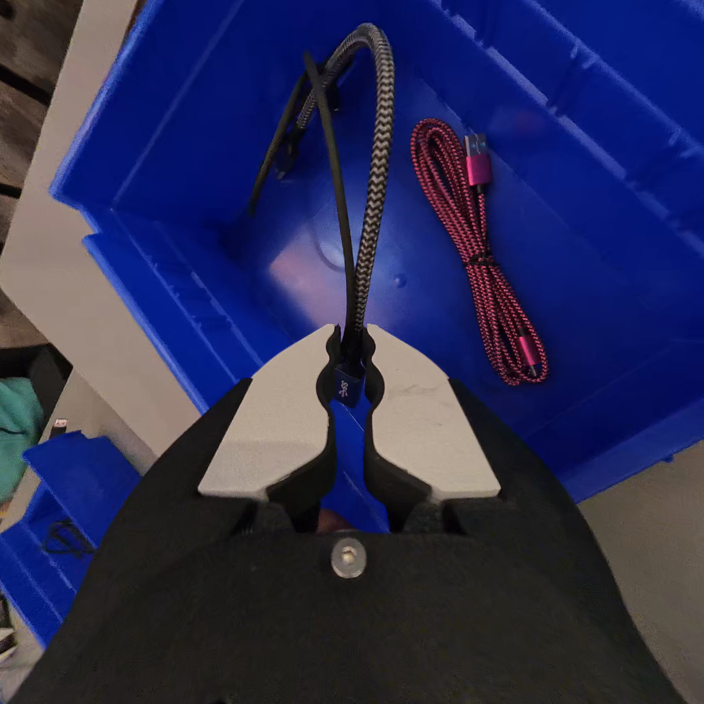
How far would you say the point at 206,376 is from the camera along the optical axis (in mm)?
151

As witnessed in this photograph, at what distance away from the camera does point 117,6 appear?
25.8cm

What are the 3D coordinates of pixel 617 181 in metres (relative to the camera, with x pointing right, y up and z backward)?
(0.116, 0.074, -0.128)

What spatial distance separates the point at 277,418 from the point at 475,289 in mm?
149

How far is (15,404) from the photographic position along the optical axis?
2.089ft

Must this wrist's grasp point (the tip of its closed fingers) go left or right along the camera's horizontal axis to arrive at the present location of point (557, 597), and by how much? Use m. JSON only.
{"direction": "right", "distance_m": 0.031}

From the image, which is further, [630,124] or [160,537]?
[630,124]

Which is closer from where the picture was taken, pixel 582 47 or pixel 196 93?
pixel 582 47

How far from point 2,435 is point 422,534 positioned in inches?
37.29

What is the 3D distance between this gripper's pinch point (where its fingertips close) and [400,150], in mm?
140

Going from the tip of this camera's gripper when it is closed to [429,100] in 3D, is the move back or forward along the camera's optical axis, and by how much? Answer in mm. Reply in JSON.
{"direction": "forward", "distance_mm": 47}

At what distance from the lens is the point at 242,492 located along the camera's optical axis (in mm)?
62

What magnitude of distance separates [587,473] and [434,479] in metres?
0.12

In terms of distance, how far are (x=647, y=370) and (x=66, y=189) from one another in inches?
12.96

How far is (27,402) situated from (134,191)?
2.534 feet

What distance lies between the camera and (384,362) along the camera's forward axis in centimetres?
10.1

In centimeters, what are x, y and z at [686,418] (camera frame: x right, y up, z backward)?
(14.4, -2.9, -12.7)

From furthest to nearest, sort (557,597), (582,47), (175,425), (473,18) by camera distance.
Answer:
(175,425) → (473,18) → (582,47) → (557,597)

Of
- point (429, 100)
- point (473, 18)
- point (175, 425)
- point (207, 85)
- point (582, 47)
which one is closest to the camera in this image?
point (582, 47)

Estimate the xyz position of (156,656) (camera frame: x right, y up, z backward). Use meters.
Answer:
(-0.026, -0.040, -0.039)

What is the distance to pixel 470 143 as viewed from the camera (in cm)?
17.4

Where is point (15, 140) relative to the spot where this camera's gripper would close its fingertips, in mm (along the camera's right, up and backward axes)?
(-1678, 1044, -1332)

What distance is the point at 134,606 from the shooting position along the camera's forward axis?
4.4cm

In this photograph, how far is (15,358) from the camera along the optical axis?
660mm

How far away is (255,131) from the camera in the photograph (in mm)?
194

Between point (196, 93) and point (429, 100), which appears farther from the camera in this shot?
point (429, 100)

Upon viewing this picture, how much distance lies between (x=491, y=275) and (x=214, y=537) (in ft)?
0.60
